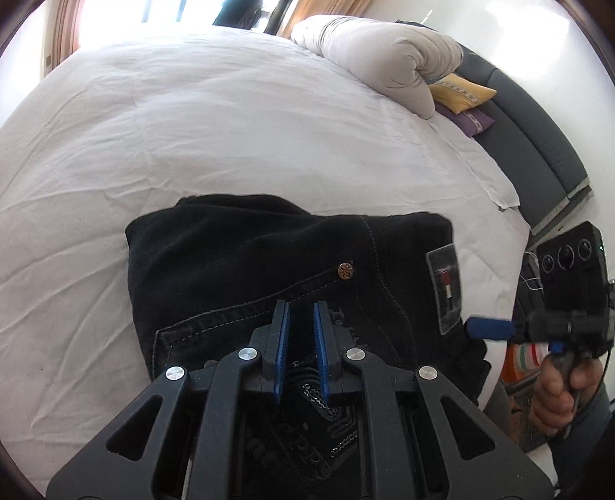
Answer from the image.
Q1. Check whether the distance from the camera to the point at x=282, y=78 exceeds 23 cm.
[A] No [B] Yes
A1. B

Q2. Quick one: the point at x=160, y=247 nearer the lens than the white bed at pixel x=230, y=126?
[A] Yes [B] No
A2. A

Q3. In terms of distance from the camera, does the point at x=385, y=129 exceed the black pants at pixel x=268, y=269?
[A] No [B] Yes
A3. B

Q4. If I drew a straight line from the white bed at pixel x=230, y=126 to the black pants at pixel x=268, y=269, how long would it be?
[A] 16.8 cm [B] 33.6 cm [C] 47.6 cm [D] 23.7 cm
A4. D

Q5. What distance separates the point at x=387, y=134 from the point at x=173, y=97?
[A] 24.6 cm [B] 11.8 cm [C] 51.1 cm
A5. C

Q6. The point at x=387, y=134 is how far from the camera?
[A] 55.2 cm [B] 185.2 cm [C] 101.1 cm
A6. A

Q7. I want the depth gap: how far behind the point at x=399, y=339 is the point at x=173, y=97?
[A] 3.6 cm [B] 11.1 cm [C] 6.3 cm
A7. B

